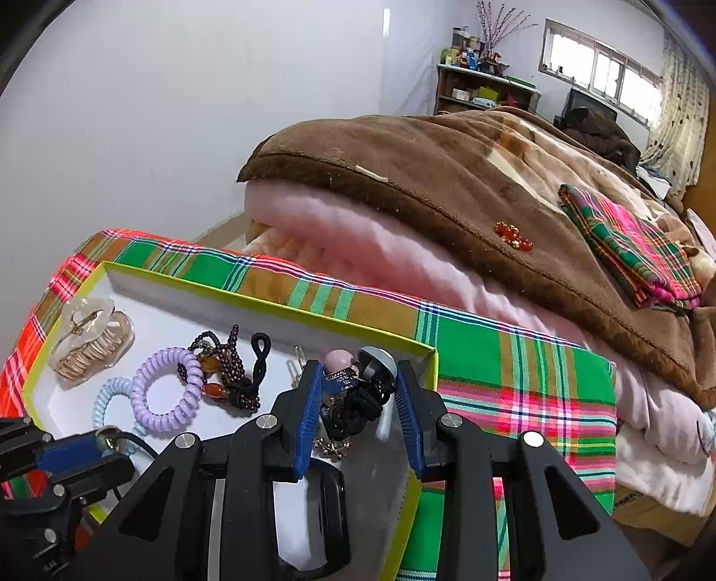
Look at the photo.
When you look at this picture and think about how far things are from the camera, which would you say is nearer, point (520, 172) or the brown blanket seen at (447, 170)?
brown blanket seen at (447, 170)
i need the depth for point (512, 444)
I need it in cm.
6.9
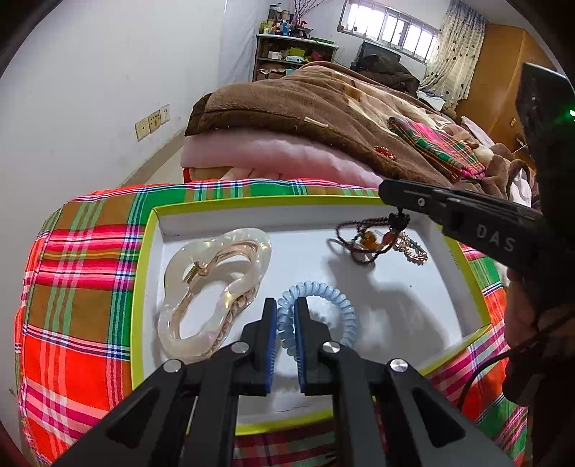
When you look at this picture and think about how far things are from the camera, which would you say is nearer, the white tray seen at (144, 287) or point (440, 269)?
white tray seen at (144, 287)
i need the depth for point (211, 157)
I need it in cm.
34.1
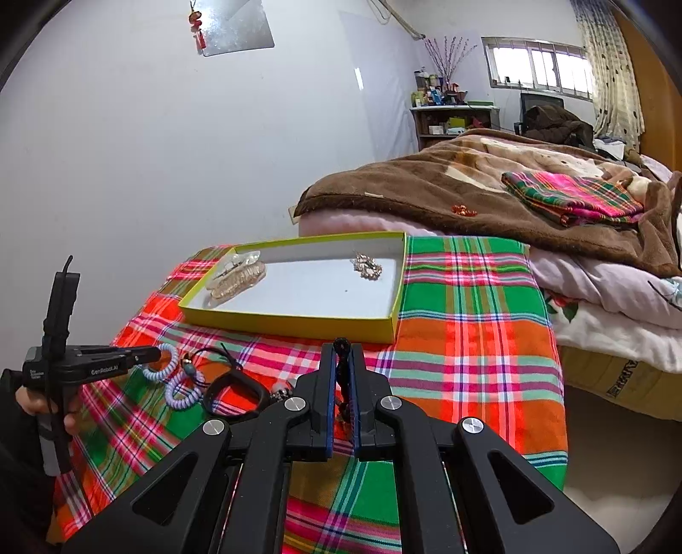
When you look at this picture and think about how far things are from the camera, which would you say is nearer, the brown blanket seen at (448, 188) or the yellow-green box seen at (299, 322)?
yellow-green box
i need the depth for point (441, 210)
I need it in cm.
46.5
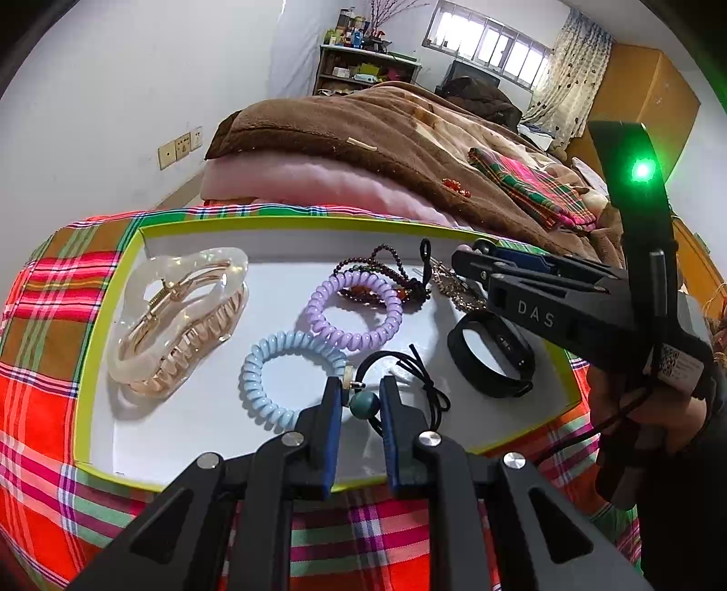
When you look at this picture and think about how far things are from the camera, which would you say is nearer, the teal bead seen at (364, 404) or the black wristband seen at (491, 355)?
teal bead
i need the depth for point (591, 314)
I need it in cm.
7.8
